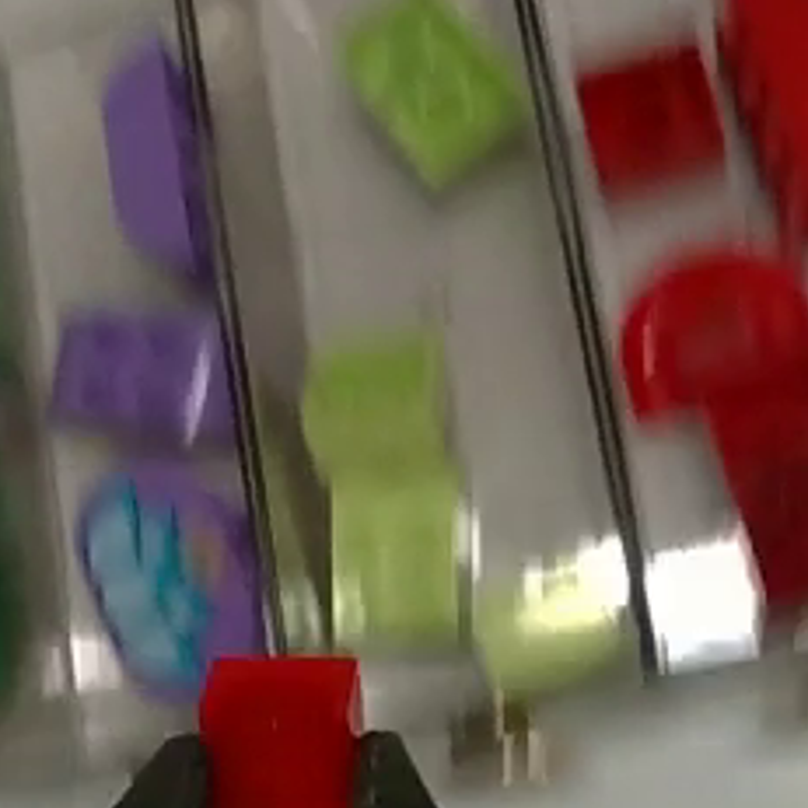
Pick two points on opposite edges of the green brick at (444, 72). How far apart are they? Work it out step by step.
Physical size ≈ 3.4 cm
Opposite edges: (380, 121), (489, 39)
Size in the image = sqrt((489 - 380)^2 + (121 - 39)^2) = 136 px
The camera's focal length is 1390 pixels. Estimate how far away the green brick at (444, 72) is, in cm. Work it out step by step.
Distance from the camera = focal length * physical size / size in the image = 1390 * 3.4 / 136 = 34.8 cm
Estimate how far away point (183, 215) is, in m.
0.349
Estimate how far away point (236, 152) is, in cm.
37.8
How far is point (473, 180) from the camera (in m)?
0.359
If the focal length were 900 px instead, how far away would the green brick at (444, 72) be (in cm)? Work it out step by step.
Distance from the camera = focal length * physical size / size in the image = 900 * 3.4 / 136 = 22.5 cm
